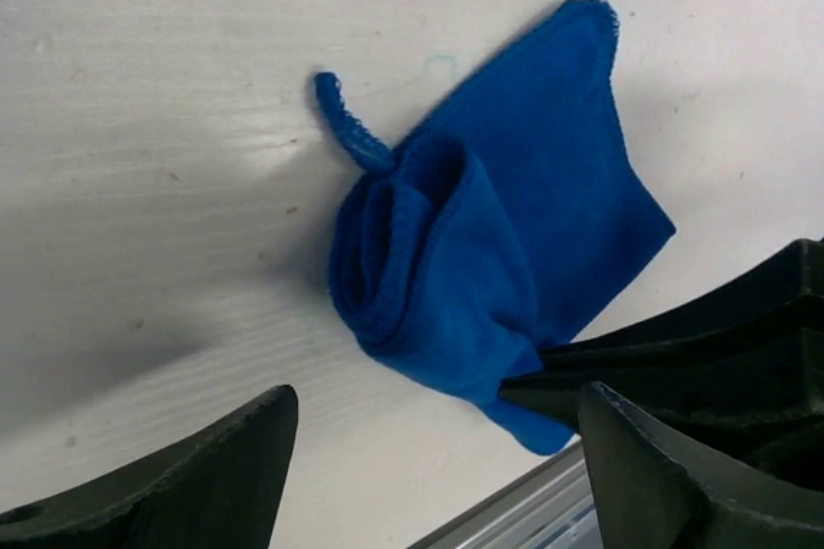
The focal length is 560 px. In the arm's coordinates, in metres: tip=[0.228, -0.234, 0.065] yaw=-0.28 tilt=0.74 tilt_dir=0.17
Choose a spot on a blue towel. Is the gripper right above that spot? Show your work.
Blue towel: at (491, 234)
Going straight down, the gripper lands at: (383, 343)
Error right in the picture: about 0.053 m
Error up in the picture: about 0.015 m
Picture right, in the arm's axes = (cos(yaw), sin(yaw)) = (cos(-0.28), sin(-0.28)) = (0.961, -0.276)
Picture up, in the arm's axes = (-sin(yaw), cos(yaw)) = (0.276, 0.961)
Move = error right * picture right + error up * picture up = 0.053 * (0.961, -0.276) + 0.015 * (0.276, 0.961) = (0.055, 0.000) m
Goal = tip + move = (0.228, -0.234) + (0.055, 0.000) = (0.283, -0.234) m
Distance to move = sqrt(0.055^2 + 0.000^2) = 0.055 m
Lined up (within 0.02 m)? 0.055 >= 0.02, so no
